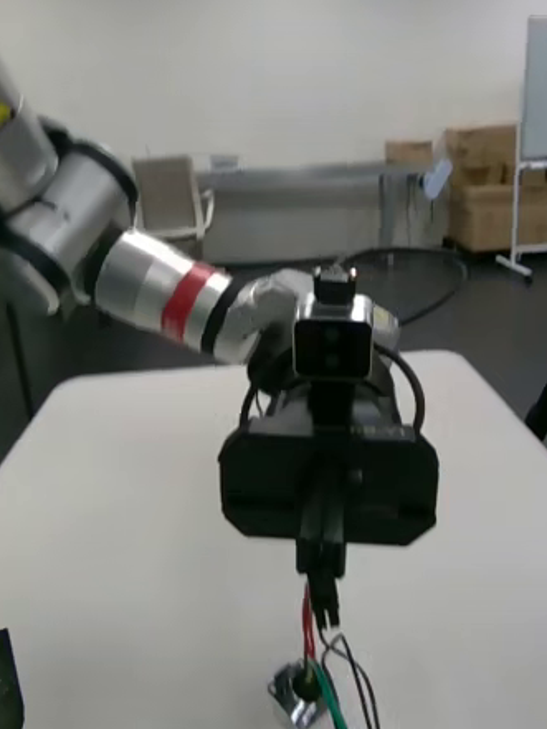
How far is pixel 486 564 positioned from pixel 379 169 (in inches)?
175.85

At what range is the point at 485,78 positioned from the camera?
15.982ft

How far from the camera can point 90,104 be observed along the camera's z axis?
4.642 m

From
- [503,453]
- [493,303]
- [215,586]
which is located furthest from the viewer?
[493,303]

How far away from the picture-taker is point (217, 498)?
2.548 feet

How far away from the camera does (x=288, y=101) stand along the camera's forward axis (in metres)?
4.762

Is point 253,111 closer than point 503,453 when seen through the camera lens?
No

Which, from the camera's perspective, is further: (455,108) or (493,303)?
(455,108)

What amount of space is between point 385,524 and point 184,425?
64.1 centimetres

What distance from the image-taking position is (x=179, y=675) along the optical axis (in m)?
0.533

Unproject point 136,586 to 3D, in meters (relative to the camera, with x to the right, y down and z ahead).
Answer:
(-0.131, 0.212, 0.639)

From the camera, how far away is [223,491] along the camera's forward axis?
36.5 centimetres

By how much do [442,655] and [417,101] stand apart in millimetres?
4968

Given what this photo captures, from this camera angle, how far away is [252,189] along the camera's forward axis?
487.4 cm

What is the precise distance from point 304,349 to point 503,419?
25.59 inches

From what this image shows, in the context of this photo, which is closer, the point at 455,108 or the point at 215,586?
the point at 215,586

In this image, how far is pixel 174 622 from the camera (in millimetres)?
589

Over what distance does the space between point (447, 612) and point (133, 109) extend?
186.49 inches

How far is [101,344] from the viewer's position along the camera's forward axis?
3645 millimetres

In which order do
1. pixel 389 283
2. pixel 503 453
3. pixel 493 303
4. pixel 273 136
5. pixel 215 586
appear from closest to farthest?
pixel 215 586
pixel 503 453
pixel 493 303
pixel 389 283
pixel 273 136

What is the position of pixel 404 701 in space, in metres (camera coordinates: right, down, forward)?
(0.098, 0.253, 0.490)

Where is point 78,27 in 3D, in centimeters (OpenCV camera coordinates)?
(-136.7, -236.9, 451.0)

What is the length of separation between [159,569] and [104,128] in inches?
180.96
